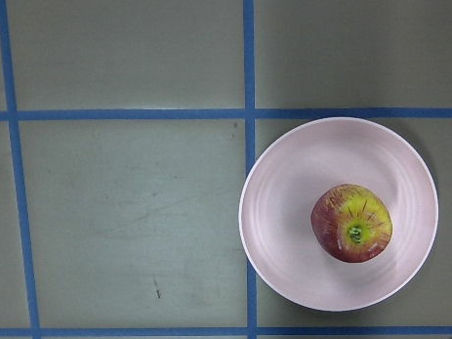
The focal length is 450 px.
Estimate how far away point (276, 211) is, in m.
0.472
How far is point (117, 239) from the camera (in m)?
0.483
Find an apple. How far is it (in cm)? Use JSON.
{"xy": [350, 220], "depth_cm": 40.4}
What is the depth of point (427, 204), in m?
0.456
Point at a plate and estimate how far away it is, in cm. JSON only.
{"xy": [327, 153], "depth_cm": 46.1}
